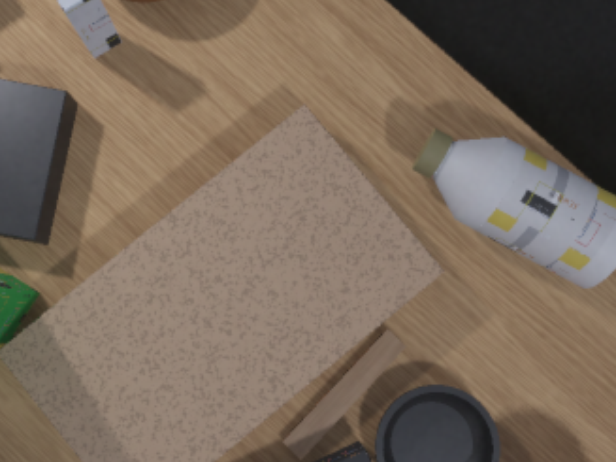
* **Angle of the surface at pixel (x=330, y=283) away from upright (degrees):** 90 deg
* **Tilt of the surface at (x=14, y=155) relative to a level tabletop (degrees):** 0 deg
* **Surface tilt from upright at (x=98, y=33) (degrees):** 0 deg
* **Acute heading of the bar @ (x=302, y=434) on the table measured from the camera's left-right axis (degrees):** 47 deg
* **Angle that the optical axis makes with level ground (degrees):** 81 deg
